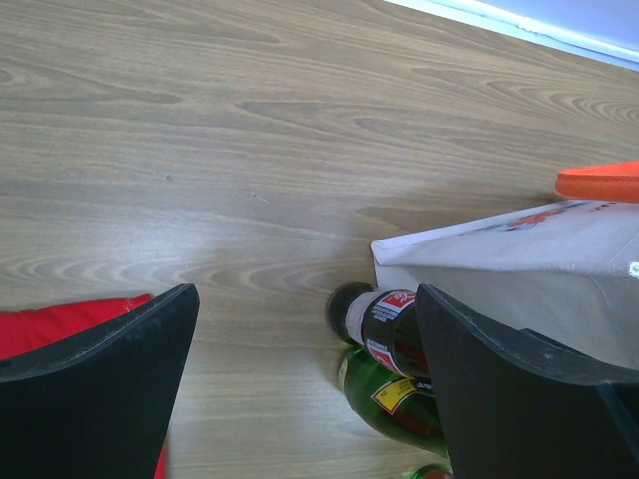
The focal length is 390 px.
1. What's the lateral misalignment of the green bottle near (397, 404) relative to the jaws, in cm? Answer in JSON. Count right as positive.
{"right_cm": 6.1}
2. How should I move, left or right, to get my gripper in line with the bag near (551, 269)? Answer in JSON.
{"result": "right"}
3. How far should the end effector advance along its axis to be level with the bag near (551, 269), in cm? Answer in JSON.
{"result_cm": 3.7}
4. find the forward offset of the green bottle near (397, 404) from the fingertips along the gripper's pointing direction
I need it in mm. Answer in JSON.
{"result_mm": 10}
